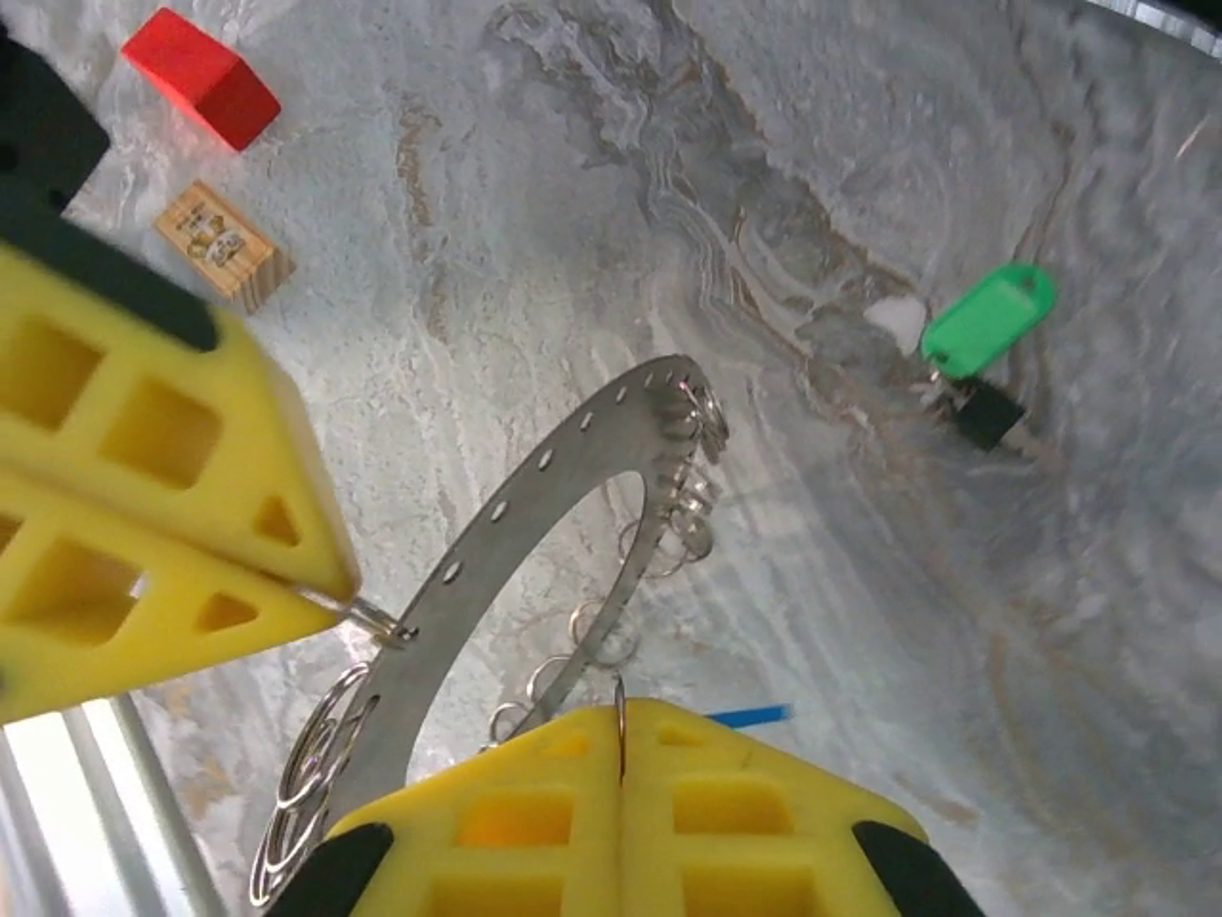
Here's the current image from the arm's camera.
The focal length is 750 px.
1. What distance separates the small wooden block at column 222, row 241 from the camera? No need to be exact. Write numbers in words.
thirty centimetres
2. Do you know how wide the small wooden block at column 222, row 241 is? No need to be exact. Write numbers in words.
three centimetres
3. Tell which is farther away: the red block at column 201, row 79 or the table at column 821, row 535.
the red block
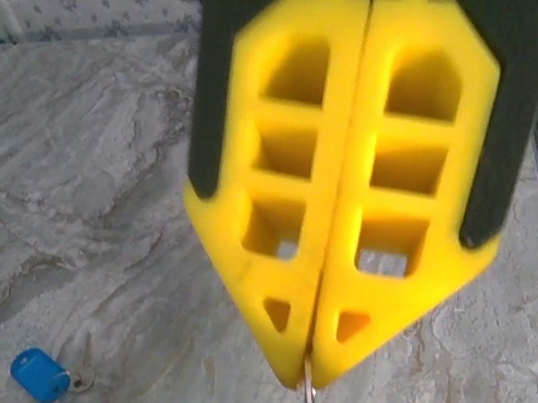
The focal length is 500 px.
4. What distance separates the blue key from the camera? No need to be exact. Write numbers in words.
twenty-nine centimetres
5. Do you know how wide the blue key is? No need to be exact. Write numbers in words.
two centimetres
